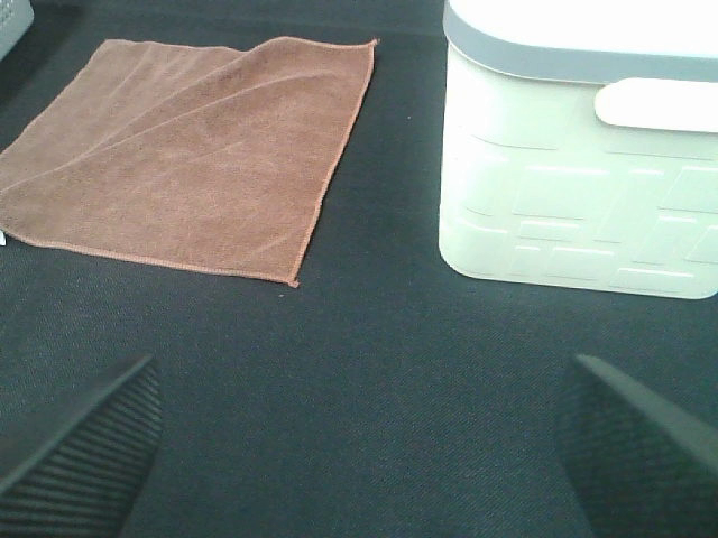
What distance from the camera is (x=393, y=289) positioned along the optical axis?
0.433 metres

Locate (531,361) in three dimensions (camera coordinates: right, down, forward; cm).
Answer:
(12.1, 7.9, 39.7)

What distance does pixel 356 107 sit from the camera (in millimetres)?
571

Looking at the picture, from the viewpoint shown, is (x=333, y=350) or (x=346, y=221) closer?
(x=333, y=350)

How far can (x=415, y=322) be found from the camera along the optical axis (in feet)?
1.361

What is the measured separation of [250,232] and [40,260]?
0.163 m

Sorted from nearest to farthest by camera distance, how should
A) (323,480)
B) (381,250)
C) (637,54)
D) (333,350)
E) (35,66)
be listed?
(637,54)
(323,480)
(333,350)
(381,250)
(35,66)

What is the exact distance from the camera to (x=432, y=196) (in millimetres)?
495

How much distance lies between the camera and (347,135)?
54.4 centimetres

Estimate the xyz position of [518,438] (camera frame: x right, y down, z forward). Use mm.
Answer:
(102, 121, 362)

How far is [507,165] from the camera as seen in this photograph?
351 millimetres

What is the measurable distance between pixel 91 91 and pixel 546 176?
0.469m

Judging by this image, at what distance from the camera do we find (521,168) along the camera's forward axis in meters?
0.352

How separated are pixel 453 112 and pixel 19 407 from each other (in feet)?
1.116

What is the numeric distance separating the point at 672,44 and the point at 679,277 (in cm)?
18.9

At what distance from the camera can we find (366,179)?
50.8cm

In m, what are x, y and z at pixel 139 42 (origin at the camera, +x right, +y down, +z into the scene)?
(-0.248, -0.235, 0.640)

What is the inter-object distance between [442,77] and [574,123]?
305mm

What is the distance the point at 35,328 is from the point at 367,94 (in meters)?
0.371

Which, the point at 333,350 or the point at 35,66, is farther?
the point at 35,66

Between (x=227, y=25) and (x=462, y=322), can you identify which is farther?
(x=227, y=25)

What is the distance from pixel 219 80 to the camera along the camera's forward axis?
1.956 feet

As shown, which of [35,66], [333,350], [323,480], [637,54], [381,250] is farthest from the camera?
[35,66]
